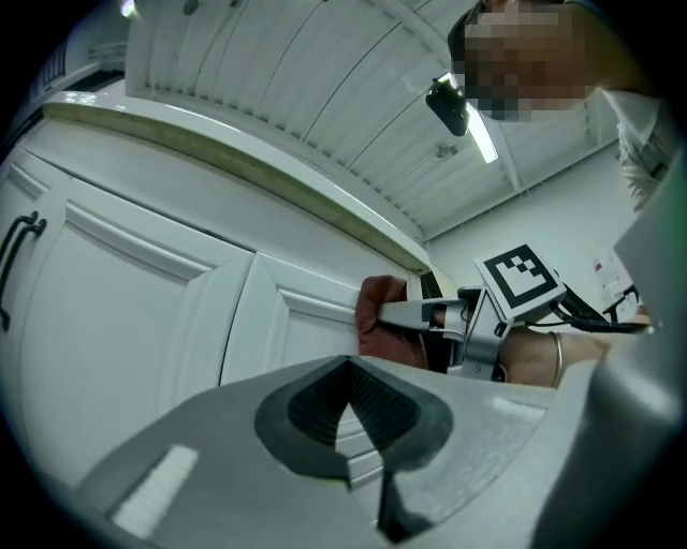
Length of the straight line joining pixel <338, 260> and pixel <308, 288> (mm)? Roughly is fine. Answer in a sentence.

That's roughly 76 mm.

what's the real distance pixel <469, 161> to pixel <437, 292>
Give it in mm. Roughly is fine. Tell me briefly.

roughly 1826 mm

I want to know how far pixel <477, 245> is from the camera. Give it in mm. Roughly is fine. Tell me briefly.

2145 mm or so.

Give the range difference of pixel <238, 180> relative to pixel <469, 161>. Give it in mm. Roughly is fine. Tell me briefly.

Close to -1388 mm.

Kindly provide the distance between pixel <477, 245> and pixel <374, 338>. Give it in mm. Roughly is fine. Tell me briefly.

Straight line: 2922 mm.

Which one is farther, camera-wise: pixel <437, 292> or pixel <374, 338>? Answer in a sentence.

Pixel <437, 292> is the more distant one.

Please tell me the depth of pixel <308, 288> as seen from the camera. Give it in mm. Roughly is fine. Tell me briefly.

Close to 182 mm.

